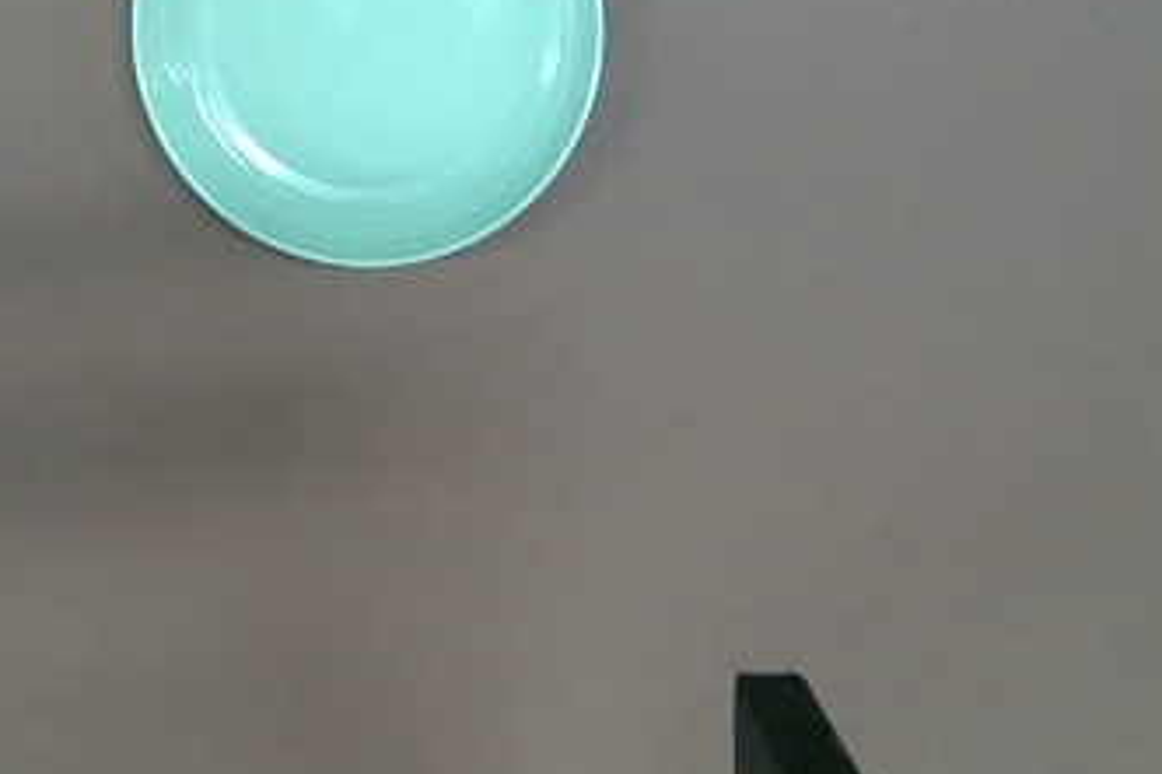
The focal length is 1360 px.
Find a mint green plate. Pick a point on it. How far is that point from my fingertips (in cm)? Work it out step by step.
Where the fingertips would meet: at (335, 702), depth ≈ 16.4 cm
Mint green plate: at (365, 19), depth ≈ 58.9 cm
Ahead = object depth - fingertip depth = 58.9 - 16.4 = 42.5 cm
Right of the fingertips ≈ -1.5 cm
Down from the fingertips ≈ -14.2 cm
Total distance = sqrt(ahead^2 + right^2 + down^2) = sqrt(42.5^2 + (-1.5)^2 + (-14.2)^2) = 44.8 cm
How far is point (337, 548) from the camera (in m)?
0.63
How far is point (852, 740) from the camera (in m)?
0.65
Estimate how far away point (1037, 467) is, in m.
0.62
